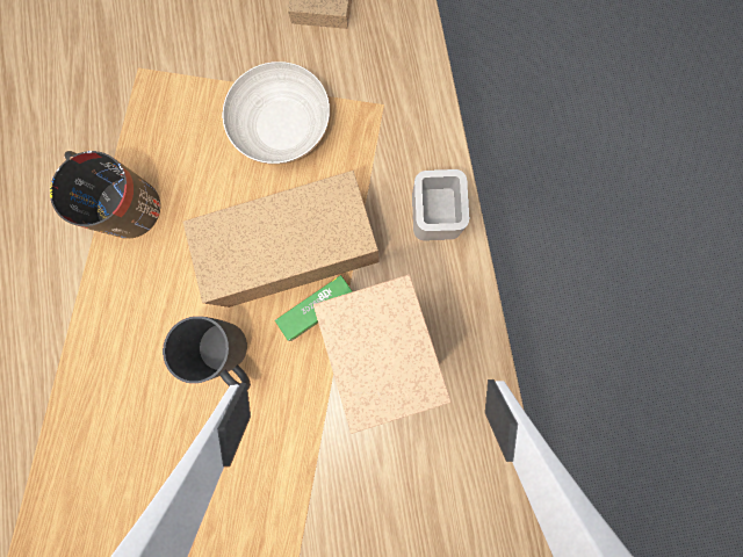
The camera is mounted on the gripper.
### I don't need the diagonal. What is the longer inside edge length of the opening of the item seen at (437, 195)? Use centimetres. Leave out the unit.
6

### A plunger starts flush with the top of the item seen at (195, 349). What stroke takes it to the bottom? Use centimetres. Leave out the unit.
8

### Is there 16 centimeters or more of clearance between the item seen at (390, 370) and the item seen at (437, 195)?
nope

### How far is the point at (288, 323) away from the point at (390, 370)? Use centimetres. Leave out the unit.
22

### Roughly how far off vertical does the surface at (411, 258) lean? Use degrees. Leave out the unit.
90

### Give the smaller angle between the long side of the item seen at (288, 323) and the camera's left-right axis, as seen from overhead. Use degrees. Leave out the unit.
35

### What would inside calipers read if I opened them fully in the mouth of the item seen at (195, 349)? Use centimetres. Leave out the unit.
7

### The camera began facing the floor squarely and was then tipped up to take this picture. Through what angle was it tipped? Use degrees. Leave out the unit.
8

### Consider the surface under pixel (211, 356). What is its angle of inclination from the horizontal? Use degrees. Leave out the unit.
0

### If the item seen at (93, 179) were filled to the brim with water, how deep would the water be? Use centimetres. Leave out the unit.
8

